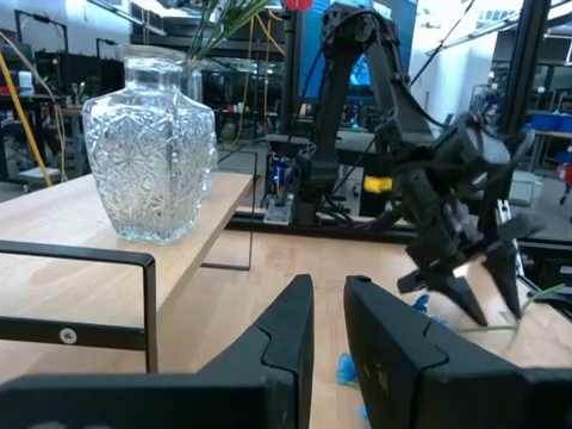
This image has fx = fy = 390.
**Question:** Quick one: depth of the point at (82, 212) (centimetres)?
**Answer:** 32.2 centimetres

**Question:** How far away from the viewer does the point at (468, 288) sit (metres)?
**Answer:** 0.472 metres

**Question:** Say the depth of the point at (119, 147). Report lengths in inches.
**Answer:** 9.7 inches

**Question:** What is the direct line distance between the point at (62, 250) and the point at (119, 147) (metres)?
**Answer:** 0.096 metres

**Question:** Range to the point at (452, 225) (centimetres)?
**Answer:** 43.2 centimetres

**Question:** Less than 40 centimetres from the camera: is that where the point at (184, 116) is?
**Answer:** yes

